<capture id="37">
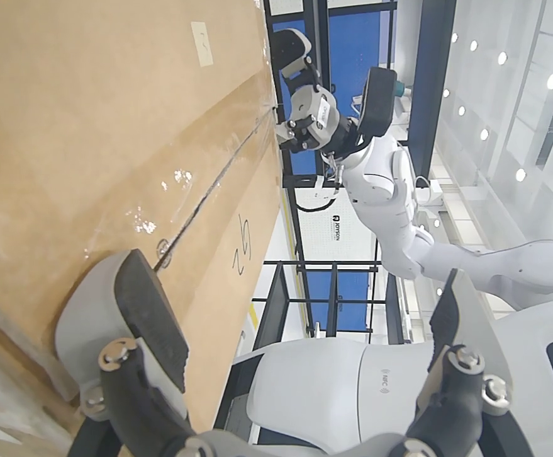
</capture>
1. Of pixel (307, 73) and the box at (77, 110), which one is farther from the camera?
Pixel (307, 73)
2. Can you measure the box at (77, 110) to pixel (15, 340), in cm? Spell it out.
Six centimetres
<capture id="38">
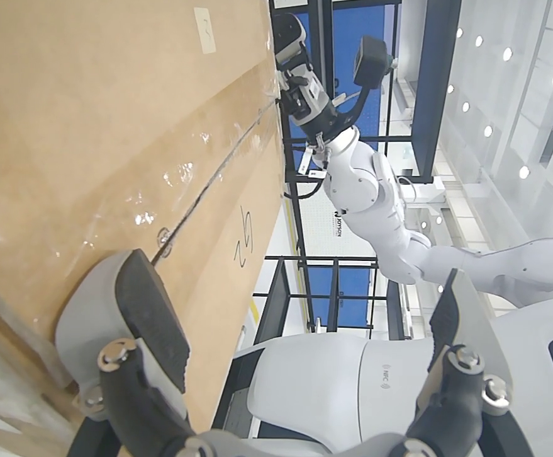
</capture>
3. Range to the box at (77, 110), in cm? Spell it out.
Nine centimetres
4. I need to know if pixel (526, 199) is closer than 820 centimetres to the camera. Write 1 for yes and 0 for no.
1
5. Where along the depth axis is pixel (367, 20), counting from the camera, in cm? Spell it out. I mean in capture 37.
Two hundred forty-seven centimetres
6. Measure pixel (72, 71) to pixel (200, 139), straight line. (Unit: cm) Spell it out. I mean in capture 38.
Eight centimetres
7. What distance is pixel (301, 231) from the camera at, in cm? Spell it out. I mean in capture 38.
Three hundred sixty-one centimetres
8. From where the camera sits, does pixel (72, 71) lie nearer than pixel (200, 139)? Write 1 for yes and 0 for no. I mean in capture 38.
1
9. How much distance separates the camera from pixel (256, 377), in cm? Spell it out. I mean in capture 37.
Fifty-two centimetres
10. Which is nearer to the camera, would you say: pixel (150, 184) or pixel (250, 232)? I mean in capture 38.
Pixel (150, 184)
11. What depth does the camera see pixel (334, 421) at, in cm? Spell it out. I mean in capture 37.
Forty centimetres
